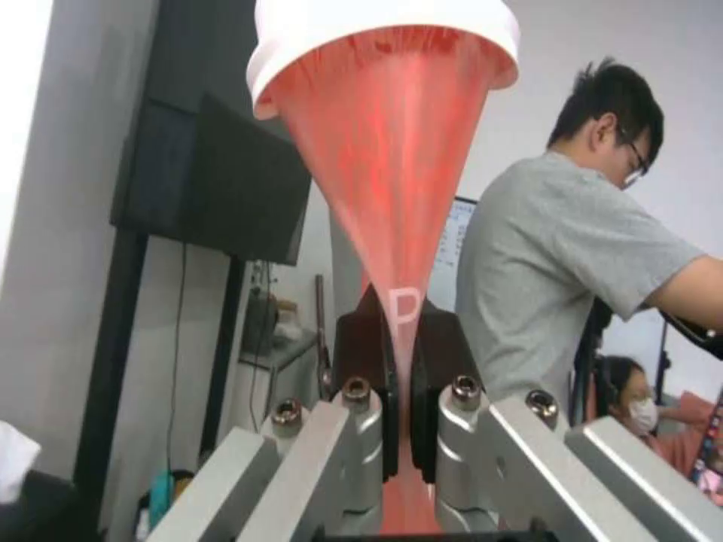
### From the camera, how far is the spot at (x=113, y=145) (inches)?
28.8in

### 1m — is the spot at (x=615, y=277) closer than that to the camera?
Yes

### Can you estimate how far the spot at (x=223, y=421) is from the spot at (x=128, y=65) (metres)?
0.931m

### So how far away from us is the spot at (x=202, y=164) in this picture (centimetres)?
69.2cm

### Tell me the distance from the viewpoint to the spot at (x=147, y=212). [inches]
22.2in

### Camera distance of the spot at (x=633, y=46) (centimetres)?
257.5cm

